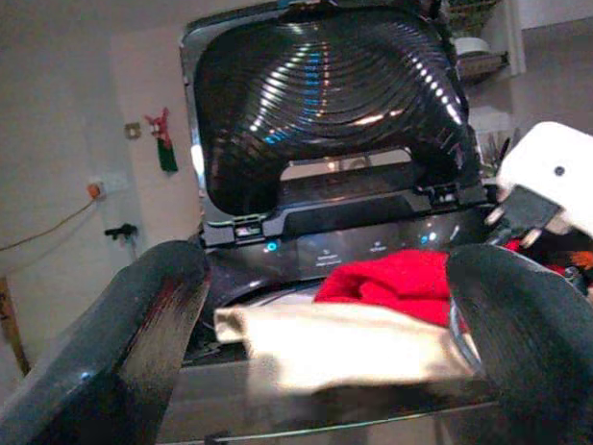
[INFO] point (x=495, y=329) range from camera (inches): 3.2
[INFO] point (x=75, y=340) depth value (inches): 2.4
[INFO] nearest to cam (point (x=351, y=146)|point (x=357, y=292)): point (x=357, y=292)
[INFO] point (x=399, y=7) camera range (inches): 27.9
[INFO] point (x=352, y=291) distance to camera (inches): 11.6
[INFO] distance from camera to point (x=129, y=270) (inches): 3.1
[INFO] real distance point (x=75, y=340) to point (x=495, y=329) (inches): 3.1
